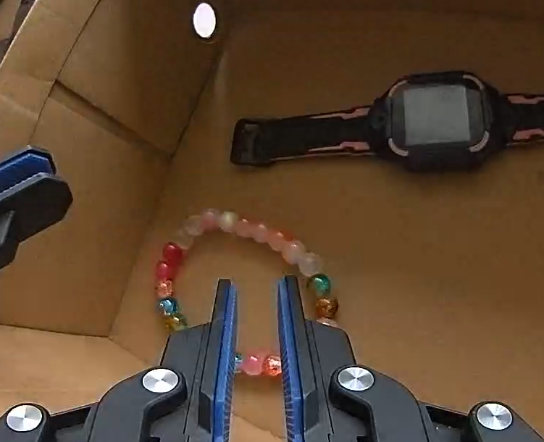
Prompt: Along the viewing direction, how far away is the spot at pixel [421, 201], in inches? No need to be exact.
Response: 7 inches

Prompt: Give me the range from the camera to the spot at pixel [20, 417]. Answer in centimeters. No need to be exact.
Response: 7 centimeters

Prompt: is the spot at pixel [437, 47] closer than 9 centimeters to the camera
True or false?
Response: false

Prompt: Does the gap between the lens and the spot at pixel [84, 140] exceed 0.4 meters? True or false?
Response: false

